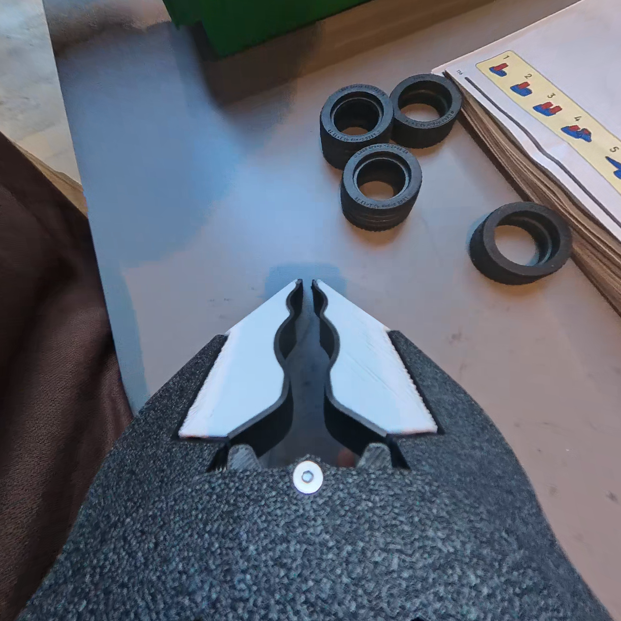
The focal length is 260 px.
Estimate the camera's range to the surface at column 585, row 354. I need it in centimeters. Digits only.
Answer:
13.1
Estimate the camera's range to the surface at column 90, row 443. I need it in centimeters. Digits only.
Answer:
14.0
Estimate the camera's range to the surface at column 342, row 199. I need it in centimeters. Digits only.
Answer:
15.1
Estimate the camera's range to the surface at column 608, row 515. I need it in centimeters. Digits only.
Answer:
11.6
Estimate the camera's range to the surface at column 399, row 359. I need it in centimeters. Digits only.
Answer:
8.5
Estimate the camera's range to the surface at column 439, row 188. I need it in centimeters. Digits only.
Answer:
16.0
